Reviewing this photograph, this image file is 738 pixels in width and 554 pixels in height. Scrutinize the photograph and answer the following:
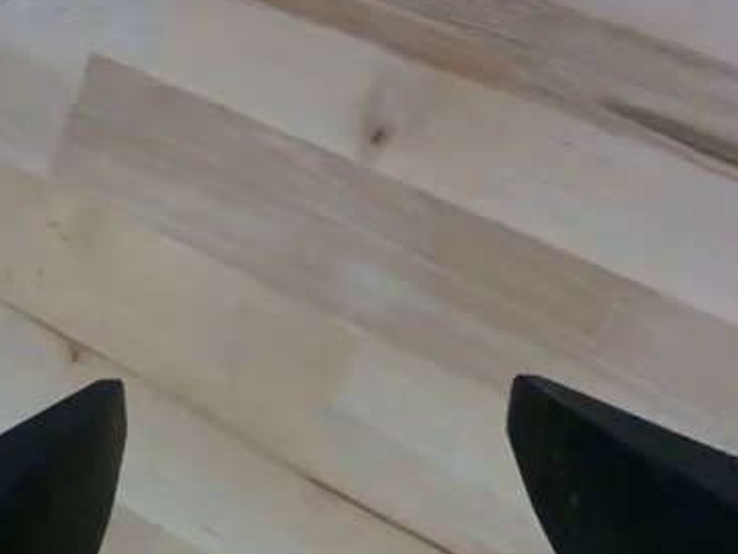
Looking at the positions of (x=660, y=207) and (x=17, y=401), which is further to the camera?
(x=17, y=401)

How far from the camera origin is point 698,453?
8.2 cm

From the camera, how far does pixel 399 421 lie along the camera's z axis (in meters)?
0.20

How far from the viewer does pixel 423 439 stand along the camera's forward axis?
7.89 inches

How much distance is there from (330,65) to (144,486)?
0.15 metres

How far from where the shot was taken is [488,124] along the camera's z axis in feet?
0.63

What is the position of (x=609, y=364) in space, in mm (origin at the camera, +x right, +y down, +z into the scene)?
(66, 25, 194)

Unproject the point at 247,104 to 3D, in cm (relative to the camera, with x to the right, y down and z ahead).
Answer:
(-3.7, -5.2, 19.6)

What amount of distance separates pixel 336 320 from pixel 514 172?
0.214ft

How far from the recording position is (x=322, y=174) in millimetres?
196

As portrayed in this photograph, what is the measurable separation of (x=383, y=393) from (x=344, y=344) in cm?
1.9

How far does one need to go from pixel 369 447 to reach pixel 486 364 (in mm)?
43

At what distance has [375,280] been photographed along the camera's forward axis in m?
0.20

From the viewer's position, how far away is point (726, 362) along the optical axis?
0.630 feet

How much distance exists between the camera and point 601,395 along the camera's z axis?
0.641ft

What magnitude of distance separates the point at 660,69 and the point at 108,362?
182 millimetres

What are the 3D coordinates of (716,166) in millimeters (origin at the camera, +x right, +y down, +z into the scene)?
(90, -29, 188)

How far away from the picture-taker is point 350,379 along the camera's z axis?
20.1cm

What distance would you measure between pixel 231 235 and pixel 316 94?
0.05 m
